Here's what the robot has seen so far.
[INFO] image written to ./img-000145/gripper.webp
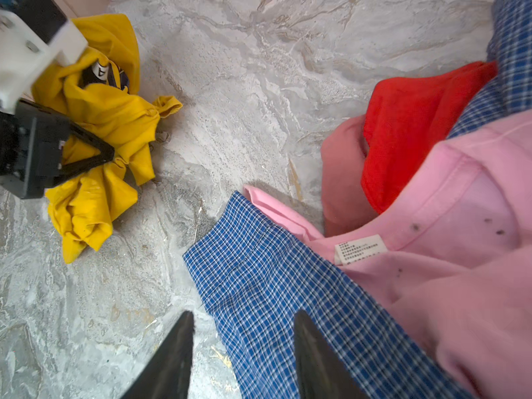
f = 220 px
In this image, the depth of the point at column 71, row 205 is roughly 215 mm.
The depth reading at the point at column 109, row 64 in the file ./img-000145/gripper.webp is 218 mm.
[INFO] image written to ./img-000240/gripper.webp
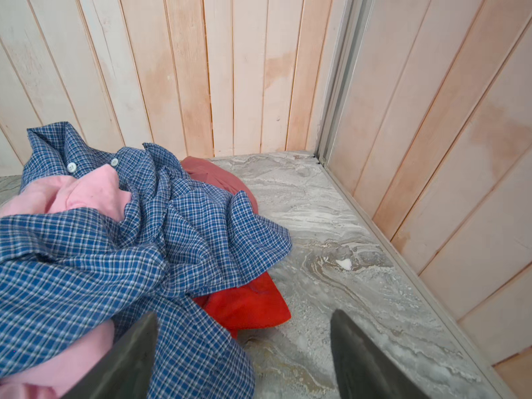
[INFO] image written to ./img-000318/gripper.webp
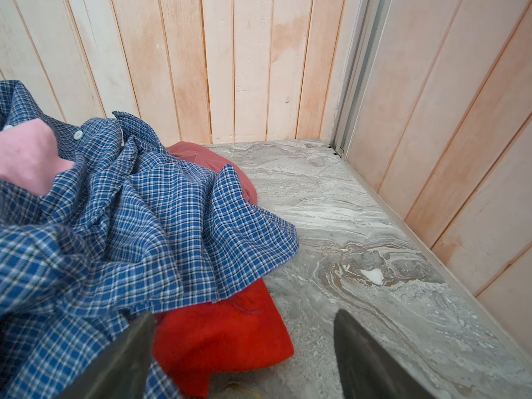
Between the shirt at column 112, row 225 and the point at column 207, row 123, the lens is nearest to the shirt at column 112, row 225.
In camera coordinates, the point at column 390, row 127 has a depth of 392 mm.
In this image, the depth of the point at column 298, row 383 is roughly 166 mm.
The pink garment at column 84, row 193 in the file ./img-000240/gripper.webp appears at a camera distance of 205 mm.
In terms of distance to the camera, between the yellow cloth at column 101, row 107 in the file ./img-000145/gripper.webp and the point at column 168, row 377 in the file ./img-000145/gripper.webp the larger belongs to the yellow cloth at column 101, row 107 in the file ./img-000145/gripper.webp.
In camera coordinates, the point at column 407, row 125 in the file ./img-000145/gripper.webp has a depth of 189 mm.
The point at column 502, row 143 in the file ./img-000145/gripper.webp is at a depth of 124 mm.
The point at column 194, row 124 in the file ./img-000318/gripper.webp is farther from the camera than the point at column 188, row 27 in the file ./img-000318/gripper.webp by 84 mm.
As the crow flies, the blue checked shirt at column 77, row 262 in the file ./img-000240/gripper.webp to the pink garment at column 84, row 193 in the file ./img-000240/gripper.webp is 82 mm.
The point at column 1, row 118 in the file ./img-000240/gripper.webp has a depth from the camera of 386 mm.
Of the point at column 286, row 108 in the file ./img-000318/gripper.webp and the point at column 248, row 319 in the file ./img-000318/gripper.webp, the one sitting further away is the point at column 286, row 108 in the file ./img-000318/gripper.webp.
